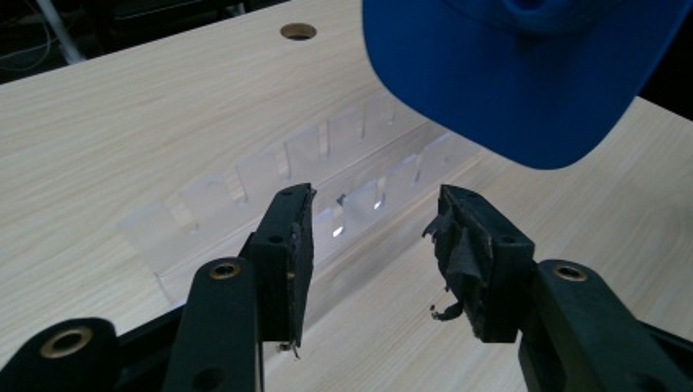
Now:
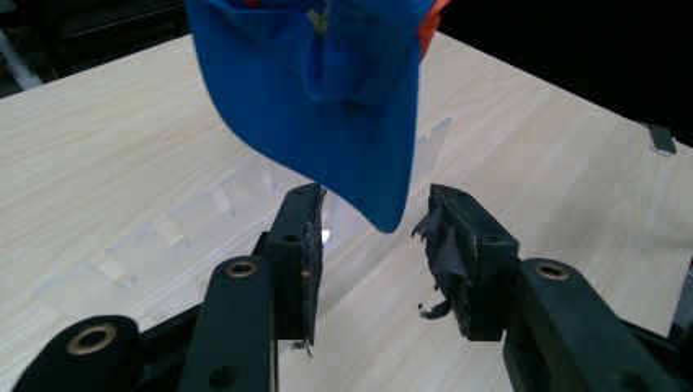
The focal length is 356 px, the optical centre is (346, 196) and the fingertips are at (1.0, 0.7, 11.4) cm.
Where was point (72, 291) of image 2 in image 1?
[147, 230]
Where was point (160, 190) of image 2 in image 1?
[216, 154]
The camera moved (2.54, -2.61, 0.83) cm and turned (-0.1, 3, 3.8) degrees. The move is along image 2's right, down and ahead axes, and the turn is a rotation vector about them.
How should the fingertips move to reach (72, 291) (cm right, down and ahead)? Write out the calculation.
Match in image 1: (147, 230)
Lens distortion: small
Corrected for the turn = (147, 230) rotated by (0.1, -3, -3.8) degrees = (125, 245)
Parallax in x = 125 - 72 = 53 px
Pixels from centre = 125 - 346 = -221 px
Depth = (focal length * move right - pixels from centre * move ahead) / parallax = (356 * 2.54 - (-221) * 0.83) / 53 = (904.24 - (-183.43)) / 53 = 1087.67 / 53 = 20.5 cm
Right of the camera: about -15.9 cm
Down from the camera: about 5.6 cm
Offset = (right, down, depth) - fingertips = (-15.9, 5.6, 20.5) - (1.0, 0.7, 11.4) = (-16.9, 4.9, 9.1) cm
Would closing now pinch that exact spot? no
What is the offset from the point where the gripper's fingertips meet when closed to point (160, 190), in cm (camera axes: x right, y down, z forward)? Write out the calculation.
Match in image 1: (216, 154)
Lens distortion: small
Corrected for the turn = (216, 154) rotated by (0.1, -3, -3.8) degrees = (192, 162)
Parallax in x = 192 - 160 = 32 px
Pixels from centre = 192 - 346 = -154 px
Depth = (focal length * move right - pixels from centre * move ahead) / parallax = (356 * 2.54 - (-154) * 0.83) / 32 = (904.24 - (-127.82)) / 32 = 1032.06 / 32 = 32.3 cm
Right of the camera = (x - centre x) * depth / focal length = (160 - 346) * 32.3 / 356 = -16.9 cm
Down from the camera = (y - centre y) * depth / focal length = (190 - 196) * 32.3 / 356 = -0.5 cm
Offset = (right, down, depth) - fingertips = (-16.9, -0.5, 32.3) - (1.0, 0.7, 11.4) = (-17.9, -1.2, 20.9) cm
Would closing now pinch that exact spot? no
